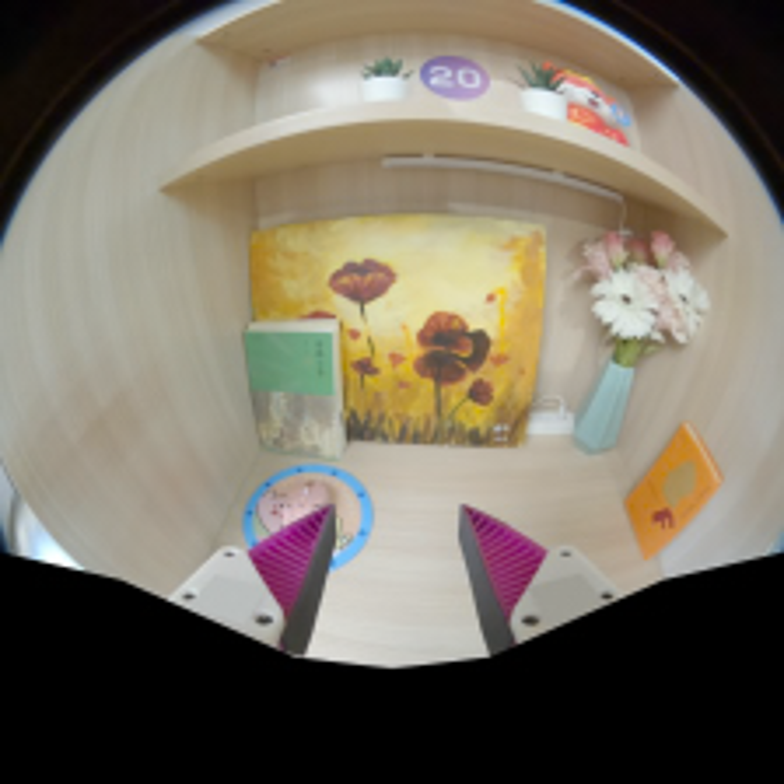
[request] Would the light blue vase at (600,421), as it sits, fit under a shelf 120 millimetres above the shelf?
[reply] No.
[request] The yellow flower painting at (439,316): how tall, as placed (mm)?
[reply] 381 millimetres.
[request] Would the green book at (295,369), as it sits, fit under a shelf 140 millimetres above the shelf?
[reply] No.
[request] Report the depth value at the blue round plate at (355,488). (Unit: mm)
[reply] 490 millimetres.
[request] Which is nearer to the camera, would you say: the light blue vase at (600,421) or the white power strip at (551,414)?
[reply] The light blue vase.
